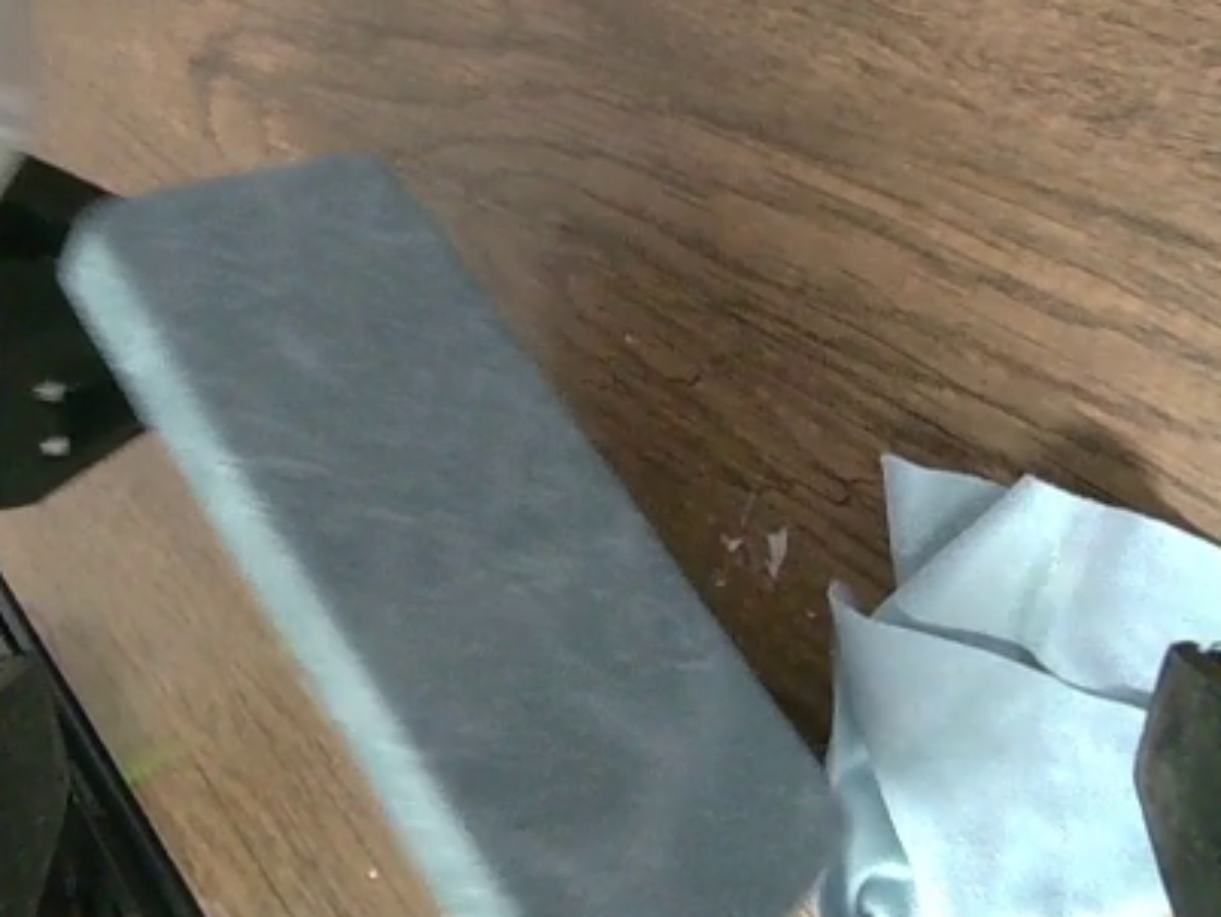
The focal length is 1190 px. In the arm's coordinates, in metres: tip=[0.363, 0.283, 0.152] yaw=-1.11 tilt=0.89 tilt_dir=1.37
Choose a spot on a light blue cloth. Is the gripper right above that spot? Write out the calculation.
Light blue cloth: pixel (994, 894)
Going straight down, the gripper lands at: (1182, 544)
Gap right in the picture ≈ -0.030 m
Gap up in the picture ≈ -0.063 m
Picture right, in the arm's axes = (cos(yaw), sin(yaw)) = (cos(-1.11), sin(-1.11)) = (0.445, -0.896)
Picture up, in the arm's axes = (-sin(yaw), cos(yaw)) = (0.896, 0.445)
Move = gap right × picture right + gap up × picture up = -0.030 × (0.445, -0.896) + (-0.063) × (0.896, 0.445) = (-0.070, -0.001) m
Goal = tip + move = (0.363, 0.283) + (-0.070, -0.001) = (0.293, 0.282) m
Length of the move = √((-0.070)² + (-0.001)²) = 0.070 m
Lined up (within 0.02 m)? 0.070 ≥ 0.02, so no
